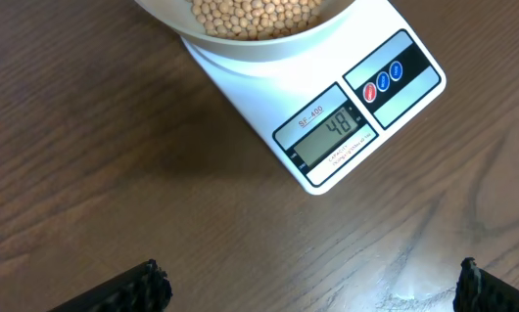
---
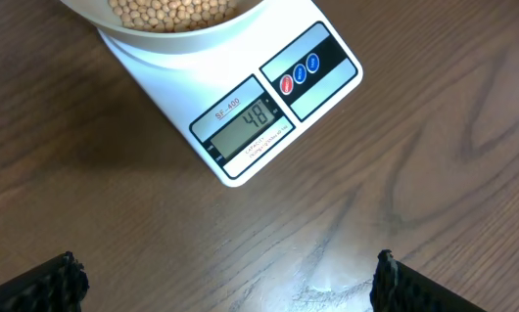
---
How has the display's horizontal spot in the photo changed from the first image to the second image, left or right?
Left

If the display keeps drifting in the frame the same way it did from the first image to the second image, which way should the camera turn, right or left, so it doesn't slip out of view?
Left

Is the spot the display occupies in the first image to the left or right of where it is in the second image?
Right

